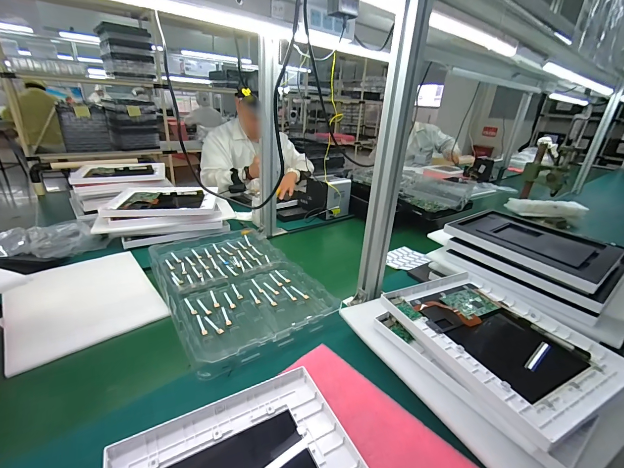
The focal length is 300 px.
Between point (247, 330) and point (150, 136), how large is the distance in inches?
94.80

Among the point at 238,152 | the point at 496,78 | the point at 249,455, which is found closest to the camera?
the point at 249,455

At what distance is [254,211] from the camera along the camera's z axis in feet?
3.409

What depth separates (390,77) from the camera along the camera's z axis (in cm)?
52.0

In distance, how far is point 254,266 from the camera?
0.792m

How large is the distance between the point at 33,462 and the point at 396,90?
2.795 ft

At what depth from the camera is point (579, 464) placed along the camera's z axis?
1.157ft

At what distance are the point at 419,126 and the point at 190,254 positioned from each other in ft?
7.091

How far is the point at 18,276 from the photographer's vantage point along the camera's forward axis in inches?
19.00

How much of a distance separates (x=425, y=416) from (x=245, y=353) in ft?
0.969

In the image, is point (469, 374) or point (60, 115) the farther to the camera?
point (60, 115)

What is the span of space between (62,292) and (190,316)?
12.18 inches

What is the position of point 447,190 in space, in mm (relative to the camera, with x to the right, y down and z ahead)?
(588, -190, 1302)

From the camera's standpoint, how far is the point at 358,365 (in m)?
0.500

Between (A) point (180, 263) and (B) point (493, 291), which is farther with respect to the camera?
(A) point (180, 263)

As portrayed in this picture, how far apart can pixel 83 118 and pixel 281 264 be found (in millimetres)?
2332

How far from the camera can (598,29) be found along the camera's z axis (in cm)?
95.9

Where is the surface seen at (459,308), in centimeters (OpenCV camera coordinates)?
(27.7, 13.9, 56.5)

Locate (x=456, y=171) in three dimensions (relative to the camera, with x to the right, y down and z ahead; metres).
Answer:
(0.992, -0.427, 2.069)

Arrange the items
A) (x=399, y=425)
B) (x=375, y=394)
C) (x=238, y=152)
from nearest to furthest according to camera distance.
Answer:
1. (x=399, y=425)
2. (x=375, y=394)
3. (x=238, y=152)

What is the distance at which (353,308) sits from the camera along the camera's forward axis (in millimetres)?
611

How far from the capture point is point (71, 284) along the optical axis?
678mm

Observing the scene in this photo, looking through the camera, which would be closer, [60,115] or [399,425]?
[399,425]
